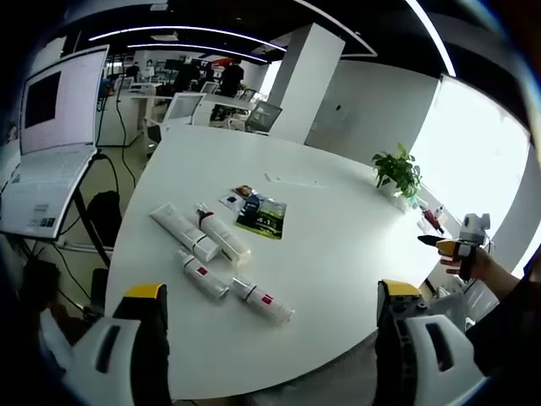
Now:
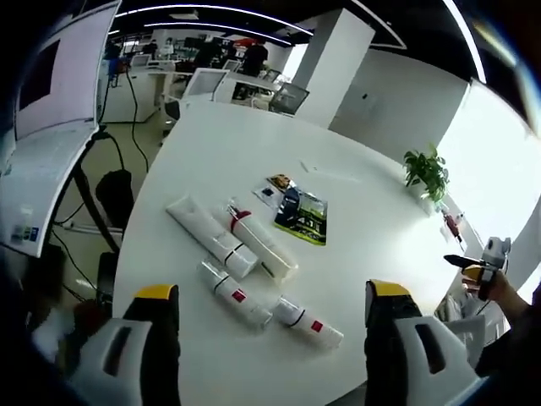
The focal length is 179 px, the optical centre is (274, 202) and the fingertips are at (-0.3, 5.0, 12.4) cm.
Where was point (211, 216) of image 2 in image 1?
[184, 218]
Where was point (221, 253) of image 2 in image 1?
[189, 243]
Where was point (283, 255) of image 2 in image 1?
[236, 243]
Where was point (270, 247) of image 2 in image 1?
[226, 237]
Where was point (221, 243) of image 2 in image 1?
[189, 236]
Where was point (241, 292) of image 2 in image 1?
[203, 269]
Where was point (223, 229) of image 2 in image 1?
[193, 226]
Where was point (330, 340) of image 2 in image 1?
[281, 314]
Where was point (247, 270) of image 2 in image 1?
[209, 255]
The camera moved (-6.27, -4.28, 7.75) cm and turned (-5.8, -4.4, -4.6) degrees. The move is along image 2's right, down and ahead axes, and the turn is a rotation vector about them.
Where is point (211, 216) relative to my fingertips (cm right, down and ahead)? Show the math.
Match in image 1: (184, 218)
Lens distortion: small
Corrected for the turn = (184, 218) rotated by (5.8, 4.4, 4.6) degrees = (201, 193)
Parallax in y = 193 − 216 = -23 px
Pixels from centre = 193 − 202 = -9 px
Depth = (focal length × move down − pixels from centre × move ahead) ÷ parallax = (179 × (-4.28) − (-9) × 7.75) ÷ (-23) = (-766.12 − (-69.75)) ÷ (-23) = -696.37 ÷ (-23) = 30.3 cm
Right of the camera ≈ -11.2 cm
Down from the camera ≈ 2.4 cm
Offset = (right, down, depth) − fingertips = (-11.2, 2.4, 30.3) − (-0.3, 5.0, 12.4) = (-10.9, -2.6, 17.9) cm
Between the fingers? no
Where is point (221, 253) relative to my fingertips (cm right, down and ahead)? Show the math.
Match in image 1: (189, 243)
Lens distortion: small
Corrected for the turn = (189, 243) rotated by (5.8, 4.4, 4.6) degrees = (204, 217)
Parallax in y = 217 − 253 = -36 px
Pixels from centre = 217 − 202 = 15 px
Depth = (focal length × move down − pixels from centre × move ahead) ÷ parallax = (179 × (-4.28) − 15 × 7.75) ÷ (-36) = (-766.12 − 116.25) ÷ (-36) = -882.37 ÷ (-36) = 24.5 cm
Right of the camera ≈ -7.6 cm
Down from the camera ≈ 7.3 cm
Offset = (right, down, depth) − fingertips = (-7.6, 7.3, 24.5) − (-0.3, 5.0, 12.4) = (-7.3, 2.3, 12.1) cm
Between the fingers? no
